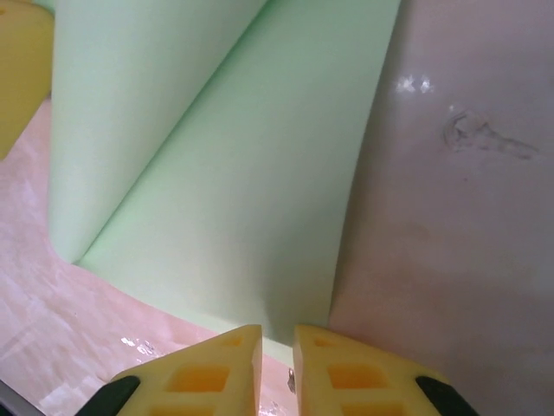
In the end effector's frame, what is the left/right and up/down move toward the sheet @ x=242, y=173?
9 millimetres left and 45 millimetres up
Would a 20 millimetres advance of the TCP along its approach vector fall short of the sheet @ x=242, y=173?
nope
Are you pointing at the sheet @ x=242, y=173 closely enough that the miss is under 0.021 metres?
nope
